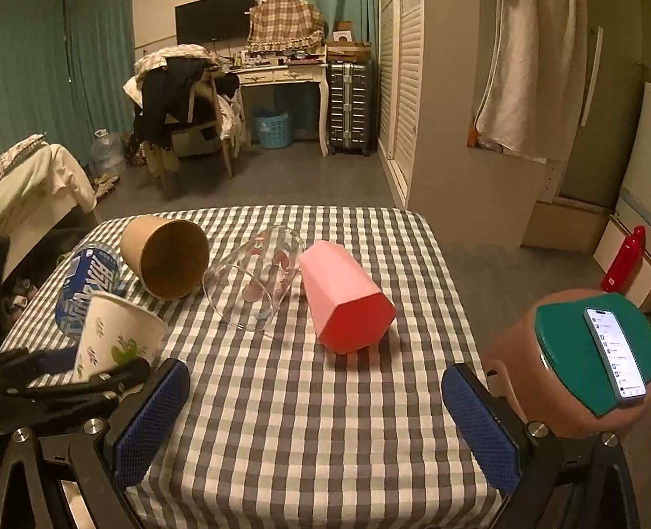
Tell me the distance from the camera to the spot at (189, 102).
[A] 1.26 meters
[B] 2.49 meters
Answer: A
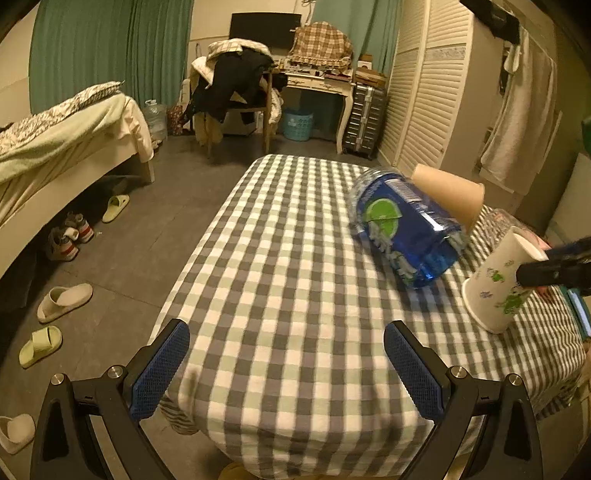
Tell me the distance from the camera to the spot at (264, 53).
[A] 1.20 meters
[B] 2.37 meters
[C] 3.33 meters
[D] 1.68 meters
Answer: A
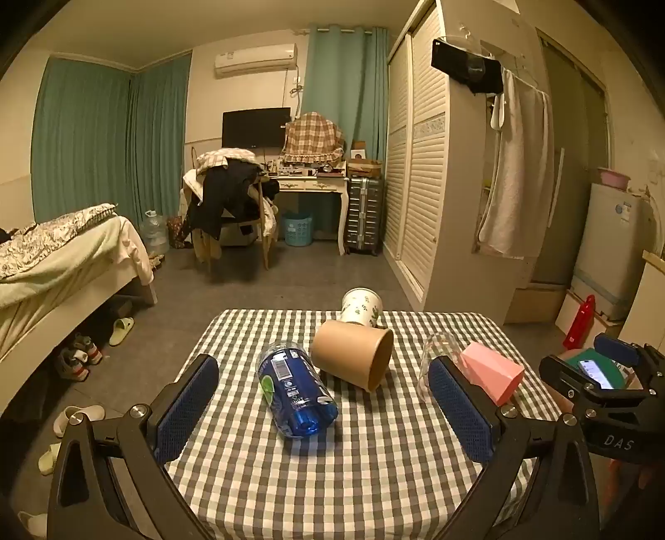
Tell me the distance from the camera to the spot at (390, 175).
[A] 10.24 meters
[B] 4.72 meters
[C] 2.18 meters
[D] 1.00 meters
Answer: C
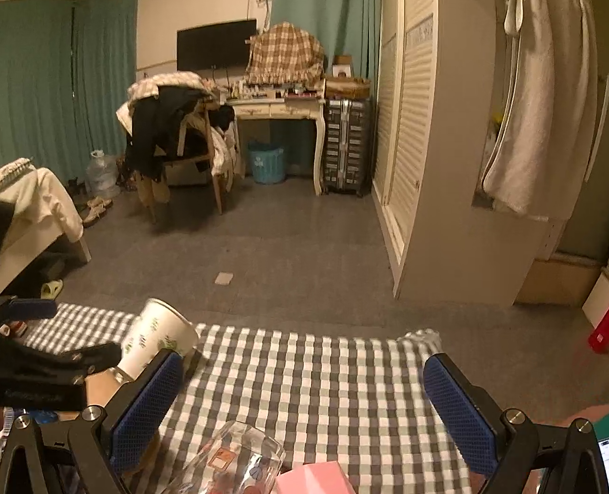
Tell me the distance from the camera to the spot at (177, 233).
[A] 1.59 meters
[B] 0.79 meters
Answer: A
